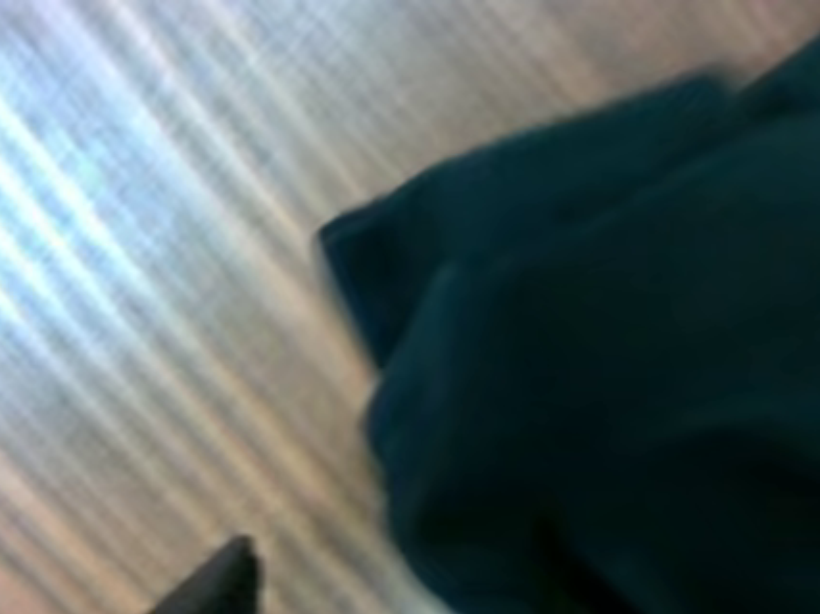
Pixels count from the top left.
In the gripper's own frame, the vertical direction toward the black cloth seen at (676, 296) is up.
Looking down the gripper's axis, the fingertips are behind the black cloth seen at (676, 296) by 1.2 cm.
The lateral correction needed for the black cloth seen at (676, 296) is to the right.
